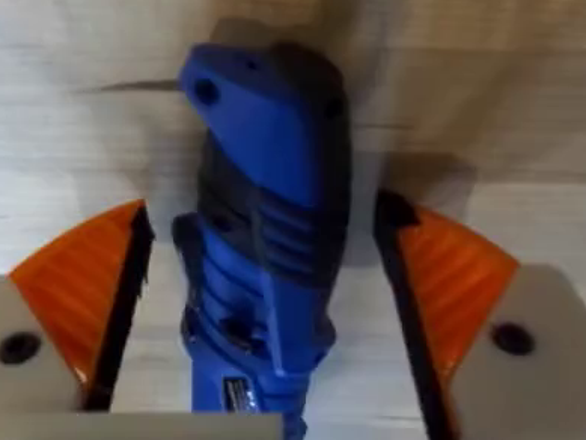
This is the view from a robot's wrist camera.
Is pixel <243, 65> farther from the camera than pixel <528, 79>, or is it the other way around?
pixel <528, 79>
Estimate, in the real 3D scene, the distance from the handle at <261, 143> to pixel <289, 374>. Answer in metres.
Close to 0.085 m.
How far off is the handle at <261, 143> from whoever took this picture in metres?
It's about 0.150 m away.
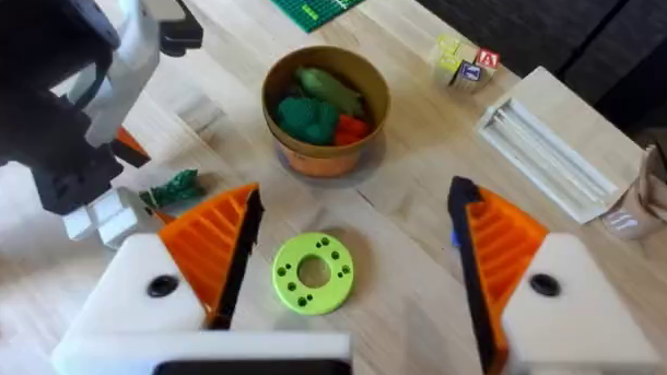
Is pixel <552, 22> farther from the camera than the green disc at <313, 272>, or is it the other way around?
pixel <552, 22>
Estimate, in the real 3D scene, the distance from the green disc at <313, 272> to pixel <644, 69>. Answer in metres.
Close to 1.609 m.
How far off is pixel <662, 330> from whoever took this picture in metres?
It's about 0.472 m away.
